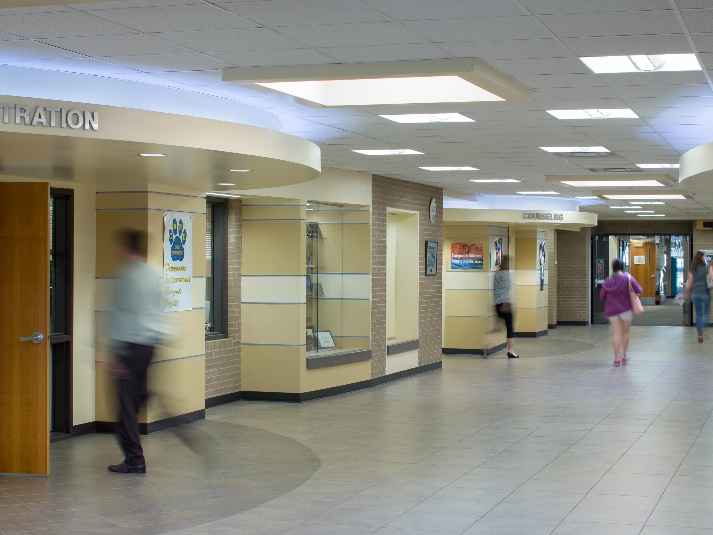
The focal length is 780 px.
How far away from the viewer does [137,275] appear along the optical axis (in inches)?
215

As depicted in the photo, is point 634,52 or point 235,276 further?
point 235,276

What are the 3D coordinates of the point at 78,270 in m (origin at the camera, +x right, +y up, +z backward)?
(-2.60, -0.02, -7.29)

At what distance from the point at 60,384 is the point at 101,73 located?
328 cm

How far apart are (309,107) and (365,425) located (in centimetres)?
336

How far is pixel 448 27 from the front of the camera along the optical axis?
403 centimetres

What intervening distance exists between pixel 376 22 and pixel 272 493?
3227mm

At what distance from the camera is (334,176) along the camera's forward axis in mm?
9950

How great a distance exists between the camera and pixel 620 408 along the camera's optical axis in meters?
8.77

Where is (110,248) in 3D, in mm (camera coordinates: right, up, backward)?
(-2329, 179, -7379)

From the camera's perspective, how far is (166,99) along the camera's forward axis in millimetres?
5656

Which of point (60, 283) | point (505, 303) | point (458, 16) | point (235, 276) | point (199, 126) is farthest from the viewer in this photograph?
point (505, 303)

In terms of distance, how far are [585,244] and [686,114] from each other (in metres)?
15.7

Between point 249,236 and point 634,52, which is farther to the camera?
point 249,236

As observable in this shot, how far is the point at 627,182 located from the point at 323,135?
598cm

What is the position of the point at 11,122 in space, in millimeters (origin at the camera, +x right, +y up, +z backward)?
(-1933, 815, -4360)

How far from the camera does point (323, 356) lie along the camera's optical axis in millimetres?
9644

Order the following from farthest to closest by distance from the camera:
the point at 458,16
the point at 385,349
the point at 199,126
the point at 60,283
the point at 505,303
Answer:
the point at 505,303, the point at 385,349, the point at 60,283, the point at 199,126, the point at 458,16

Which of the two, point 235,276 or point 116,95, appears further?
point 235,276

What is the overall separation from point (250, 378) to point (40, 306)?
387 centimetres

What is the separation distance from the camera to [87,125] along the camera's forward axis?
461cm

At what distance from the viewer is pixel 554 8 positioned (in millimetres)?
3695

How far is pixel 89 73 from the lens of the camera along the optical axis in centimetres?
516
